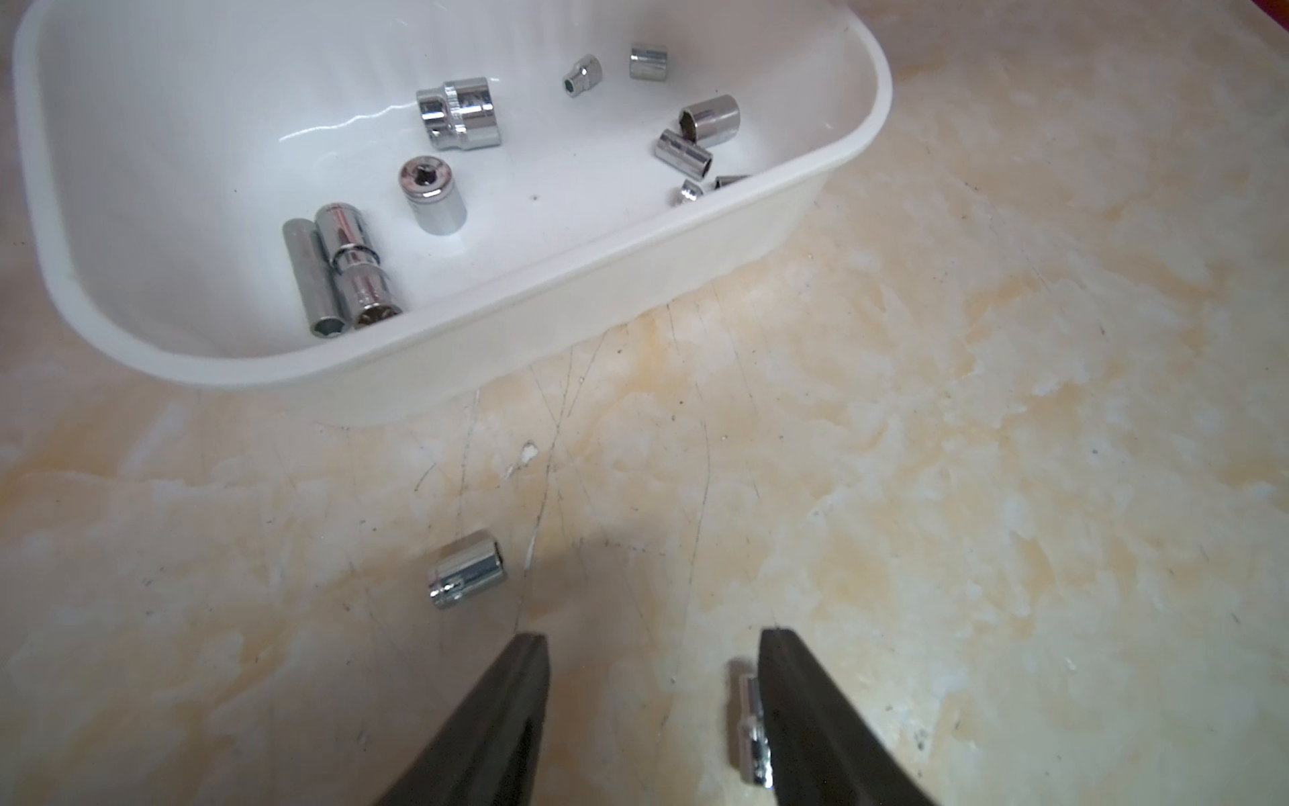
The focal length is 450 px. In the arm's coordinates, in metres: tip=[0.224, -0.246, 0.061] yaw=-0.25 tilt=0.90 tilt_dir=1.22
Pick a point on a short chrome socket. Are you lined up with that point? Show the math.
Short chrome socket: at (465, 569)
Spot straight below the gripper: (631, 640)
Gap right in the picture ≈ -0.051 m
Gap up in the picture ≈ 0.019 m
Picture right, in the arm's axes = (cos(yaw), sin(yaw)) = (cos(-0.25), sin(-0.25)) = (0.969, -0.247)
Picture up, in the arm's axes = (-sin(yaw), cos(yaw)) = (0.247, 0.969)
Move = gap right · picture right + gap up · picture up = -0.051 · (0.969, -0.247) + 0.019 · (0.247, 0.969) = (-0.045, 0.031) m
Goal = tip + move = (0.224, -0.246) + (-0.045, 0.031) = (0.179, -0.215) m
Distance to move = √((-0.045)² + 0.031²) = 0.055 m
Lined up (within 0.02 m)? 0.055 ≥ 0.02, so no
